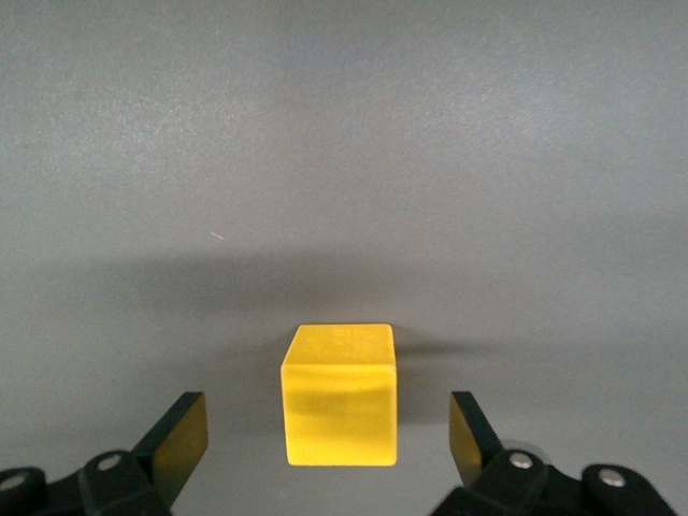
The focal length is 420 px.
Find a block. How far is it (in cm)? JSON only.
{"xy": [338, 391], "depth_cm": 16.4}
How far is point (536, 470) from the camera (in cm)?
10.0
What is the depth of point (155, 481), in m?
0.11
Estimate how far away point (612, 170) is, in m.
0.20
